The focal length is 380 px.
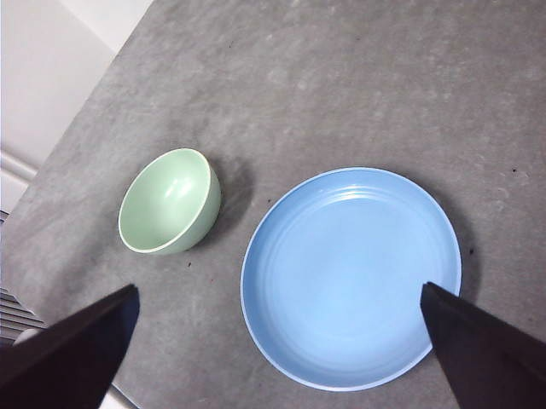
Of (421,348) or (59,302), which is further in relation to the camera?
(59,302)

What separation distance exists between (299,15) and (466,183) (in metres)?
0.377

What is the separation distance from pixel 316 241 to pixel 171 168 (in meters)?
0.233

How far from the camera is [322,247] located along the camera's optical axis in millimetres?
379

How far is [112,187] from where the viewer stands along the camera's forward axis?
60.9 centimetres

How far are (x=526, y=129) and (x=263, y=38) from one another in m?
0.402

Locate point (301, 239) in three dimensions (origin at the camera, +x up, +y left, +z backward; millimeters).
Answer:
(-36, -22, -388)

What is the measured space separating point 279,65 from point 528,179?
35.4 centimetres

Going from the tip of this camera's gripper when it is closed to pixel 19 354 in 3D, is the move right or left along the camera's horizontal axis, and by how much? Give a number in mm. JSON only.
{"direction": "left", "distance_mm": 56}

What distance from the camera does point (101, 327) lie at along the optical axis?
0.331 ft

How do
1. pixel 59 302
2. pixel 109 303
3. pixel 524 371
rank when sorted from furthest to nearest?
pixel 59 302 > pixel 109 303 > pixel 524 371

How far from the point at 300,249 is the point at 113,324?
0.284 m

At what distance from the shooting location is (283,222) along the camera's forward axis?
1.310 feet

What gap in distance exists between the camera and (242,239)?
0.434 m

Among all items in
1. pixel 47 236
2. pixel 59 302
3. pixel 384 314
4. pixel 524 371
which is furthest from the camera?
pixel 47 236

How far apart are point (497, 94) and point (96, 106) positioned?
0.696 metres

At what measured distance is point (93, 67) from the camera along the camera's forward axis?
1275 millimetres

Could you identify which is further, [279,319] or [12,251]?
[12,251]

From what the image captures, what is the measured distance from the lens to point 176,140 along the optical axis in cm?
58.8

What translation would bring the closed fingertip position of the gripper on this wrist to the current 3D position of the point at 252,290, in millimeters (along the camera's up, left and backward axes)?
(-55, 27, -250)

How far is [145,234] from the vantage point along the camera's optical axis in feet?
1.574

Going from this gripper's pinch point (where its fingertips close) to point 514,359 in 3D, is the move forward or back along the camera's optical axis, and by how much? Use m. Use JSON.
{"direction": "back", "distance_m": 0.044}

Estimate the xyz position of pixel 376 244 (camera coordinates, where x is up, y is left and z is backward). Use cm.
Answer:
(-3.9, -9.0, -35.7)

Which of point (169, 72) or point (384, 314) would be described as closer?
point (384, 314)

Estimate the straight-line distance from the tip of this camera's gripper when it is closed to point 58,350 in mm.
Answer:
63

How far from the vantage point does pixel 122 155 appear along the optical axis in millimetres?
637

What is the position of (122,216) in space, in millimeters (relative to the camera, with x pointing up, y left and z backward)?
(-17, 194, -475)
